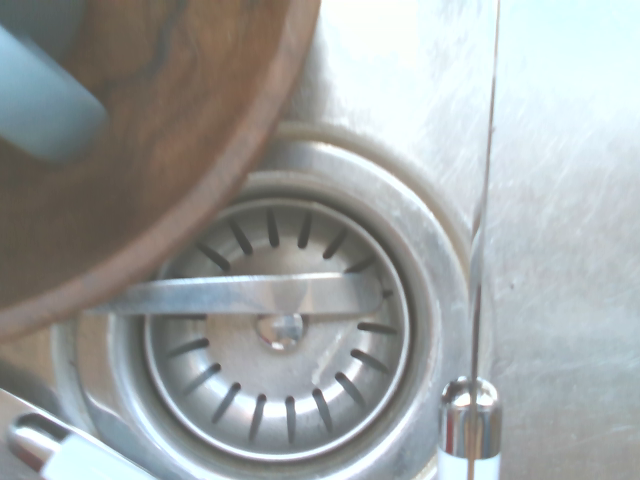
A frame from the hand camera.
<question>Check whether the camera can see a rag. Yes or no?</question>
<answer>no</answer>
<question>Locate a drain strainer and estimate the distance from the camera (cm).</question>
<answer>(274, 325), 18 centimeters</answer>
